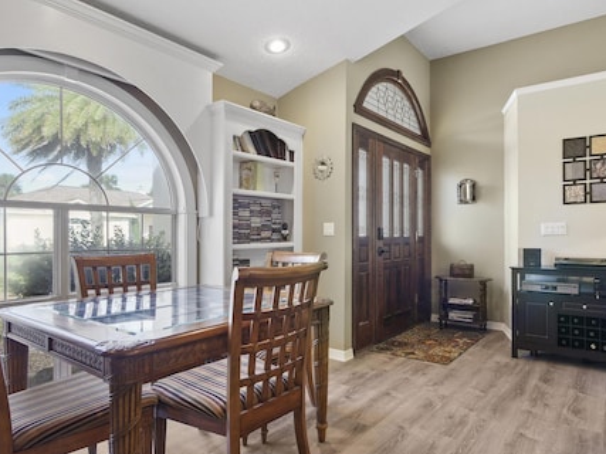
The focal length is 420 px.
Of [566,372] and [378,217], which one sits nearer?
[566,372]

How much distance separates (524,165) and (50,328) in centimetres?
402

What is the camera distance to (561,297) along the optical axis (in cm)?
343

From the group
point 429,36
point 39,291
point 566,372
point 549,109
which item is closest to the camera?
point 39,291

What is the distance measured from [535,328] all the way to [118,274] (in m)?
3.37

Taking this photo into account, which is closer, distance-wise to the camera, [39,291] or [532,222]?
[39,291]

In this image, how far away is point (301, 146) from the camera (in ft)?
12.8

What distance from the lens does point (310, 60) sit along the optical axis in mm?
3640

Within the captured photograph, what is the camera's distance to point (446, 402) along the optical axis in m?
2.73

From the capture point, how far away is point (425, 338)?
14.2 feet

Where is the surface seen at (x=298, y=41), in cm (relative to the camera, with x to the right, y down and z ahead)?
(-2, -147, 337)

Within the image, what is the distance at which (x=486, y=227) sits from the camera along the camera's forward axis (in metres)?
4.80

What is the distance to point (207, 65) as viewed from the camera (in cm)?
331

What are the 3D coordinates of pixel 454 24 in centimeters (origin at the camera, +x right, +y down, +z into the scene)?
(163, -216, 437)

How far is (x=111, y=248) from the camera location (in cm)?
296

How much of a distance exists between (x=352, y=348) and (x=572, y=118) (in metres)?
2.96

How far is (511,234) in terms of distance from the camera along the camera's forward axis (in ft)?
14.1

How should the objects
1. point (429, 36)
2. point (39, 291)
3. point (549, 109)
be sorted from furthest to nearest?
point (429, 36)
point (549, 109)
point (39, 291)

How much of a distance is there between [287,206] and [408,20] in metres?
1.87

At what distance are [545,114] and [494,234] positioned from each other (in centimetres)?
146

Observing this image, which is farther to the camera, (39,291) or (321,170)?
(321,170)

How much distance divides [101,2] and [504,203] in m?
4.17

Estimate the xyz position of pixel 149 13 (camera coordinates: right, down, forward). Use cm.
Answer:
(-98, -139, 285)
